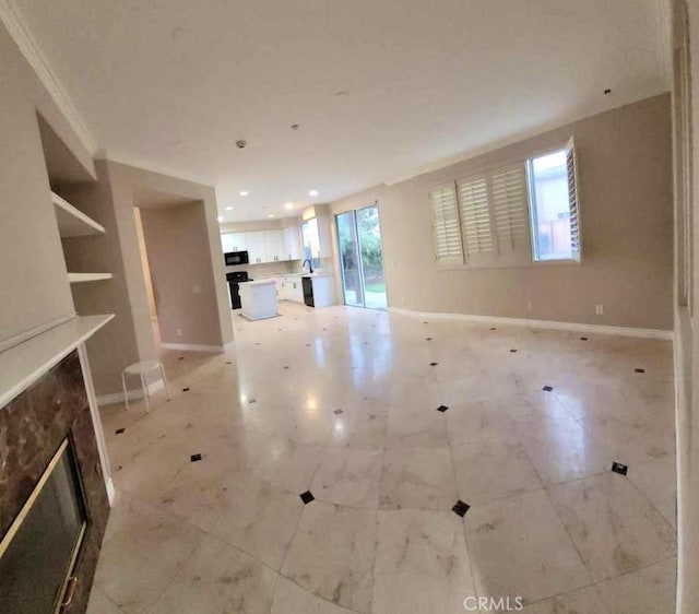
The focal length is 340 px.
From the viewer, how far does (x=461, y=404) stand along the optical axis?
2945mm

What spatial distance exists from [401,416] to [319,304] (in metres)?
6.40

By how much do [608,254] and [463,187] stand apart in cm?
226

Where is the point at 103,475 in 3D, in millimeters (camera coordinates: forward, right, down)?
(2094, -1521, 1042)

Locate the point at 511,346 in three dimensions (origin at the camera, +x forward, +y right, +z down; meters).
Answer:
(4.27, 2.04, 0.50)

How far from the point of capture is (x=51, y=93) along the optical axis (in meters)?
2.29

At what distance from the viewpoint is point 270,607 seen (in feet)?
4.58

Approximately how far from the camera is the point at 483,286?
5.54m

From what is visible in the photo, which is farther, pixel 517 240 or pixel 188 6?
pixel 517 240

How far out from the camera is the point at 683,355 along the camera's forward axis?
1919 mm

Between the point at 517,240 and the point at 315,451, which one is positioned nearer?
the point at 315,451

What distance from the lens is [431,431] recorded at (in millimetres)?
2580

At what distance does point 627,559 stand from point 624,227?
3.80 m

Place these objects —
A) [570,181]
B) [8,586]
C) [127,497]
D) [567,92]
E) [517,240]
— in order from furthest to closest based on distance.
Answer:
[517,240] > [570,181] > [567,92] > [127,497] > [8,586]

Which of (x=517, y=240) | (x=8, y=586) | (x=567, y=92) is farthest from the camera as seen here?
(x=517, y=240)

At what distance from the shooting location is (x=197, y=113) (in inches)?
116

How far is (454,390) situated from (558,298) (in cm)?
252

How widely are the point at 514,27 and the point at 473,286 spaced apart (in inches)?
152

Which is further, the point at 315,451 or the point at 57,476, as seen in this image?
the point at 315,451

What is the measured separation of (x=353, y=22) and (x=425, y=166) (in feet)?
13.6

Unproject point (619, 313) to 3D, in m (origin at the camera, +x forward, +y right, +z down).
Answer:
(4.14, 3.30, 0.07)

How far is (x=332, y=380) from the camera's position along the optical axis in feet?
12.7

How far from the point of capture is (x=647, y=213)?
12.3 feet
